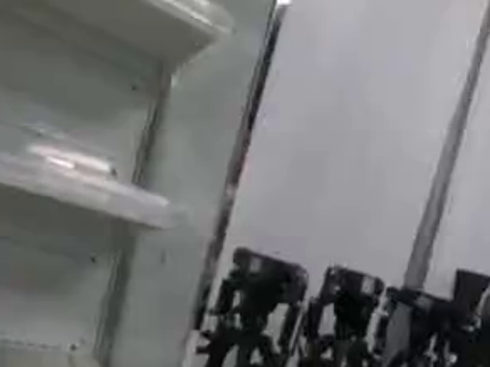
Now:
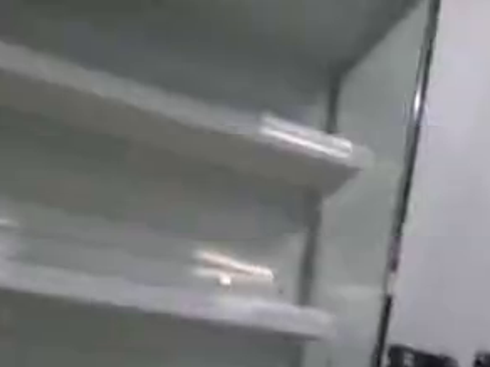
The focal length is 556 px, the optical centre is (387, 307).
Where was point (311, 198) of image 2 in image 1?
[159, 69]
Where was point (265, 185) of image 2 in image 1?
[103, 40]
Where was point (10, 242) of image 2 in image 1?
out of view
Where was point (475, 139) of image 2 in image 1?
[358, 42]
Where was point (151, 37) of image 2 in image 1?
out of view
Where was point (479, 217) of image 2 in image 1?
[351, 127]
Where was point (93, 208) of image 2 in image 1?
out of view
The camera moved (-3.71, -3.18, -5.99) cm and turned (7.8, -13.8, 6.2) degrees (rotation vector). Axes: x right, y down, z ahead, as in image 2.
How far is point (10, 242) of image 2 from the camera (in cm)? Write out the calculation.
Match in image 1: out of view, so can't triangulate
Depth by eye ~ 115.8 cm
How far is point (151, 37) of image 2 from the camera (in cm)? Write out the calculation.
Match in image 1: out of view, so can't triangulate
Depth by eye ~ 129.1 cm
